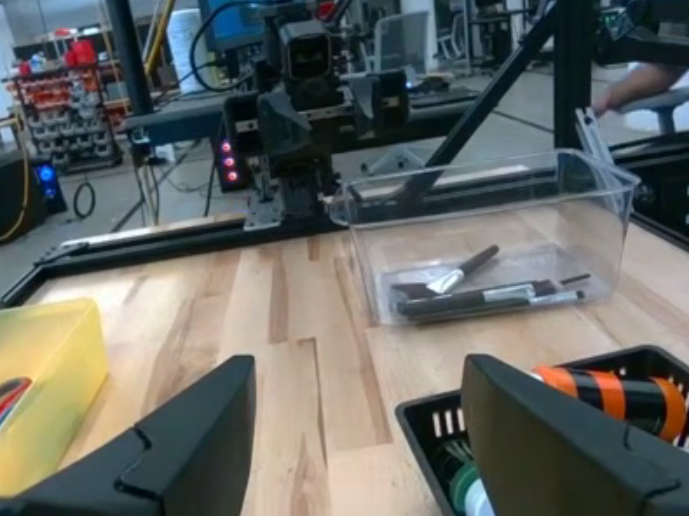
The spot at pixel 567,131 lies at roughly 75 cm from the camera.
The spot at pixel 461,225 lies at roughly 47 cm from the camera.
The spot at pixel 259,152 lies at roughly 60 cm from the camera.
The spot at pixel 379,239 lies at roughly 47 cm from the camera.
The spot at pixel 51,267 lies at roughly 76 cm from the camera.
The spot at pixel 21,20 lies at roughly 453 cm from the camera.
